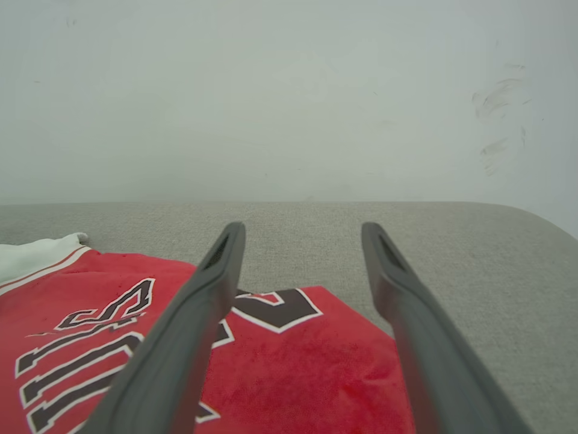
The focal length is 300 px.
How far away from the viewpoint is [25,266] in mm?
296

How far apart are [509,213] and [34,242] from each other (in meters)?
0.600

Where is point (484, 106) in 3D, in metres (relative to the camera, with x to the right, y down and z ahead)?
(0.353, -0.200, 0.508)

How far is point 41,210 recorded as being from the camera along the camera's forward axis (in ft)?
1.410

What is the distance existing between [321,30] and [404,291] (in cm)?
51.3

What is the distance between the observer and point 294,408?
150 millimetres

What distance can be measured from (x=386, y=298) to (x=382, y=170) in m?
0.537

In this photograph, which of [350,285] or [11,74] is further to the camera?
[11,74]

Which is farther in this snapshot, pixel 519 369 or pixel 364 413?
pixel 519 369

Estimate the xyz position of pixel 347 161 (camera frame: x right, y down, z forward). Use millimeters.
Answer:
(115, -110, 575)

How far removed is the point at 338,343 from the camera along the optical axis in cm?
17.1

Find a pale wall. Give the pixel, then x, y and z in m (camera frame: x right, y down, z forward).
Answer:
[300, 90], at (0.021, -0.226, 0.518)

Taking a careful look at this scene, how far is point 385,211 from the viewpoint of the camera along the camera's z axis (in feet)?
1.269

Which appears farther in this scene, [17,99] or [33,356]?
[17,99]

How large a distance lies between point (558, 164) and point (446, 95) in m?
0.283

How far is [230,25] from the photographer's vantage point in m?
0.476

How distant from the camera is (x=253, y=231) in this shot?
1.125 feet

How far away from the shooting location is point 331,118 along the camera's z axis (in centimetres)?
53.7
